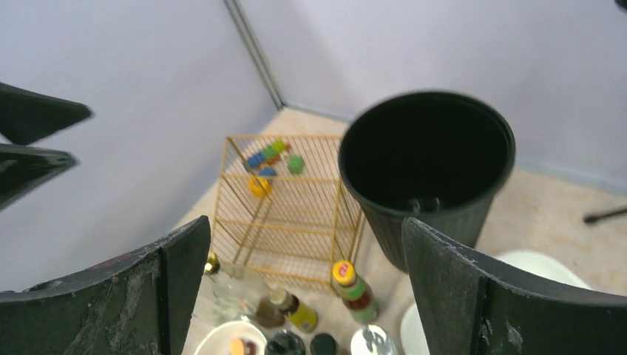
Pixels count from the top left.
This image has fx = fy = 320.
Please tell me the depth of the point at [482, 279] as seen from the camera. 8.0 centimetres
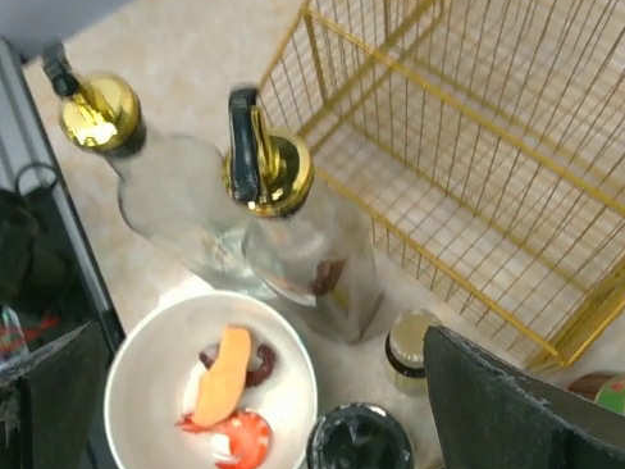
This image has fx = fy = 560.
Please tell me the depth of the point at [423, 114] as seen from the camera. 49.0 centimetres
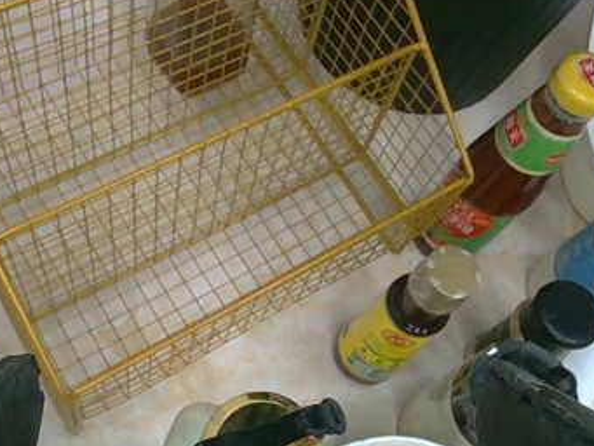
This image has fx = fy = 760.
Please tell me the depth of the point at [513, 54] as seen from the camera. 54.7 centimetres
